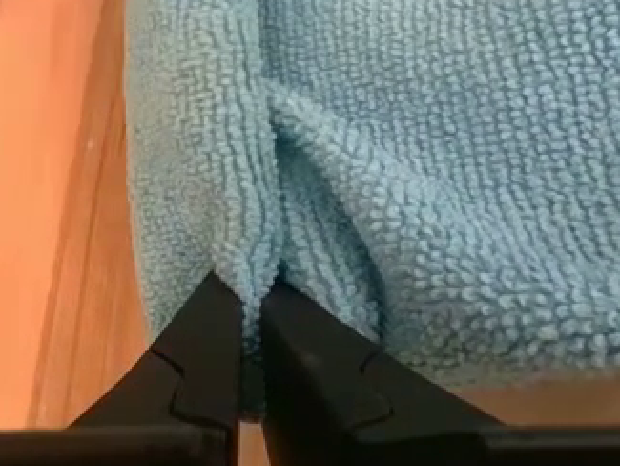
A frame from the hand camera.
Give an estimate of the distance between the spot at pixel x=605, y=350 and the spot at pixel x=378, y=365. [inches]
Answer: It's about 1.5 inches.
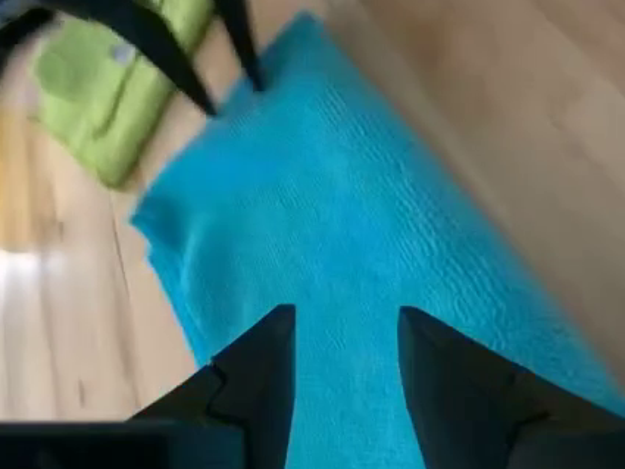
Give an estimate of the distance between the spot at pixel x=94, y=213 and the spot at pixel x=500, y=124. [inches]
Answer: It's about 11.9 inches.
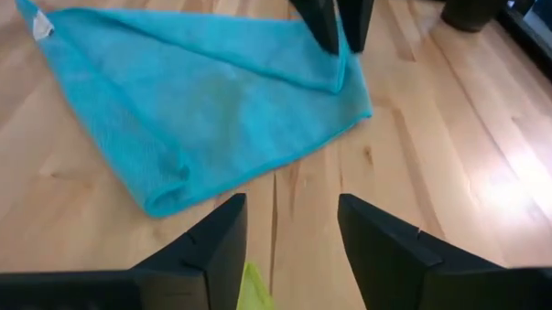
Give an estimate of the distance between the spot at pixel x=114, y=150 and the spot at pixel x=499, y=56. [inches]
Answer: It's about 19.8 inches.
